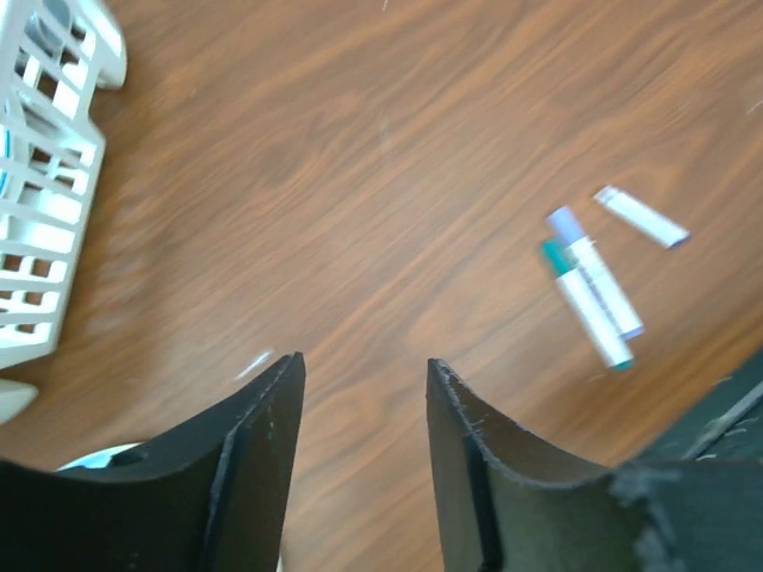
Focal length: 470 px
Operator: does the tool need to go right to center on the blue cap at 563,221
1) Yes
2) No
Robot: 1)
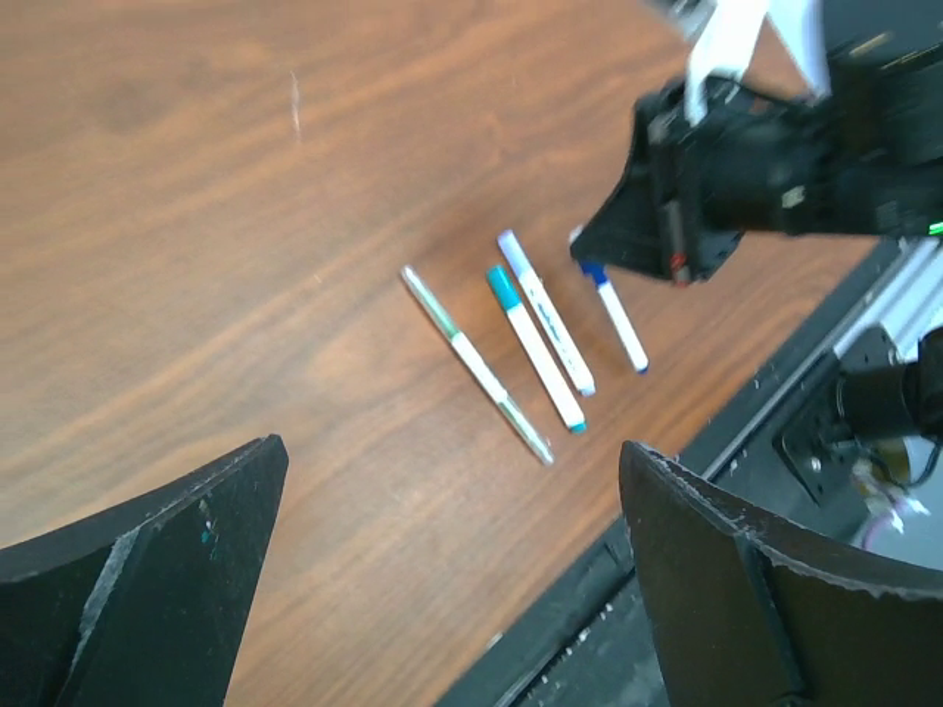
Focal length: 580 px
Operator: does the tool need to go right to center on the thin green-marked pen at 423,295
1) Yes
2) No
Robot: 2)
